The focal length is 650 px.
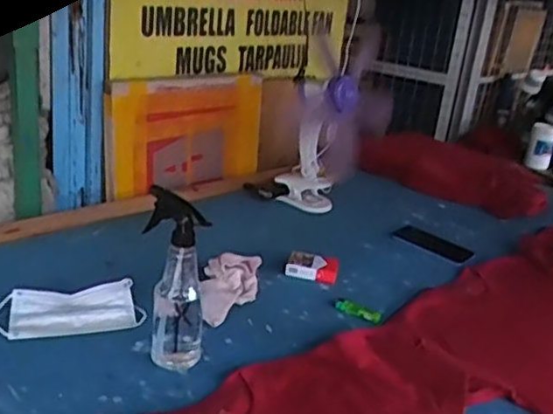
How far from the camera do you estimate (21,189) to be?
136.8cm

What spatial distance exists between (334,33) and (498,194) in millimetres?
651

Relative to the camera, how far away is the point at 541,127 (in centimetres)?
235.1

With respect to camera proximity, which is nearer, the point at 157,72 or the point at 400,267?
the point at 400,267

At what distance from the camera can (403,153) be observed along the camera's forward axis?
168.8 centimetres

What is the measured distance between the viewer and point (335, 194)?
4.869 ft

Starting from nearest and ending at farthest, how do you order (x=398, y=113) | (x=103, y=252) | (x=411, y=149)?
(x=103, y=252)
(x=411, y=149)
(x=398, y=113)

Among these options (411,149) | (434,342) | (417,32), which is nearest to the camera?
(434,342)

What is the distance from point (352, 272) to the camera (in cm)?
120.6

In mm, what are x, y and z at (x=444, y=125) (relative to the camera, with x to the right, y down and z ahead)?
(708, -346, 2724)

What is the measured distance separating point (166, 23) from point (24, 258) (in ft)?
2.14

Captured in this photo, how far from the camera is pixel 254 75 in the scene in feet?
5.43

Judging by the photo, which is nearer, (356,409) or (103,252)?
(356,409)

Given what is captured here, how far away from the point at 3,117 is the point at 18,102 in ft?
0.21

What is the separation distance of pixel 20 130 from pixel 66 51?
0.20m

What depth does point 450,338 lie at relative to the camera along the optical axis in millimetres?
1027

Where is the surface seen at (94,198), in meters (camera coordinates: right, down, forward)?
(-0.418, -0.019, 1.507)

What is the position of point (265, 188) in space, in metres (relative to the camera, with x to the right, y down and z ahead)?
(-0.025, -0.042, 1.467)

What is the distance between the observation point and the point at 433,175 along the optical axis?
1653 millimetres

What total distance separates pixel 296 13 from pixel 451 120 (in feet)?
4.01

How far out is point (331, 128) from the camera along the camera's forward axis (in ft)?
4.64

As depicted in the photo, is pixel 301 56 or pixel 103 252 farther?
pixel 301 56

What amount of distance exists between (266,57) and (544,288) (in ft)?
2.91
